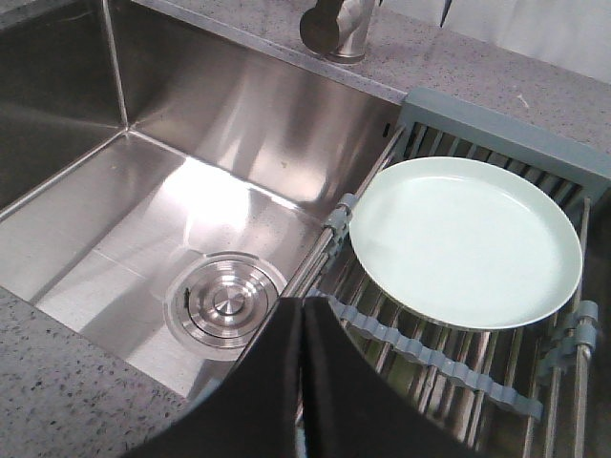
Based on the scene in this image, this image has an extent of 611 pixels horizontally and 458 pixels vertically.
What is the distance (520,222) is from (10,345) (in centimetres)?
35.8

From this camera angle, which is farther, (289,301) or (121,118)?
(121,118)

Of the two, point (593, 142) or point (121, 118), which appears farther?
point (121, 118)

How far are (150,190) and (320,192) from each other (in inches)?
8.03

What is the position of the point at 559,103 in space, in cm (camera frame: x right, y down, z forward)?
(24.2, -10.8, 45.5)

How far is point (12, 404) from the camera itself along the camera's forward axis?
0.208 m

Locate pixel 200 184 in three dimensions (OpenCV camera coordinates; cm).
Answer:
(-13.2, -3.9, 58.8)

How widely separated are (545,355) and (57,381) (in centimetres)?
30.2

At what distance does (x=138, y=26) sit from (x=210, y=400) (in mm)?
558

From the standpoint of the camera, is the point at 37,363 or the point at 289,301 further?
the point at 37,363

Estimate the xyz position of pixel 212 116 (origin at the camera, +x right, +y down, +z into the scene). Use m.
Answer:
(-0.113, -0.120, 0.570)

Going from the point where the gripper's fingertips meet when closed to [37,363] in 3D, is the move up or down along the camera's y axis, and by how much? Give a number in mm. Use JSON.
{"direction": "down", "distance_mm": 39}

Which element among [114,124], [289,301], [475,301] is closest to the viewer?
[289,301]

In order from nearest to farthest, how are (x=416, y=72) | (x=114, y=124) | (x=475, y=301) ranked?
(x=475, y=301)
(x=416, y=72)
(x=114, y=124)

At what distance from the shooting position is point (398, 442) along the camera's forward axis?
6.1 centimetres

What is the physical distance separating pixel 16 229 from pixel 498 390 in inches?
18.94

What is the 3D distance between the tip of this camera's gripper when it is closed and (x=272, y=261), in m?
0.395

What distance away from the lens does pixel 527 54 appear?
0.539 m

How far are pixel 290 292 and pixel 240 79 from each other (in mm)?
315

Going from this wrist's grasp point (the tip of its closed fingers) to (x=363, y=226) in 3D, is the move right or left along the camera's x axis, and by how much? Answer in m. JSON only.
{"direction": "right", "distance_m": 0.044}

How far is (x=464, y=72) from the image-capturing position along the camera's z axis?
0.485 metres

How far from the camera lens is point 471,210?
39.8 cm

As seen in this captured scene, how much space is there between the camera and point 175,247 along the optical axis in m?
0.513

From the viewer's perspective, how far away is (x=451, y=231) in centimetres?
38.2

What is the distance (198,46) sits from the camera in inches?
20.68

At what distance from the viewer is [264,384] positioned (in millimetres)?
77

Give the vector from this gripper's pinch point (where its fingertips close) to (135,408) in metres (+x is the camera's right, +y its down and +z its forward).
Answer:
(-0.076, 0.056, 0.092)
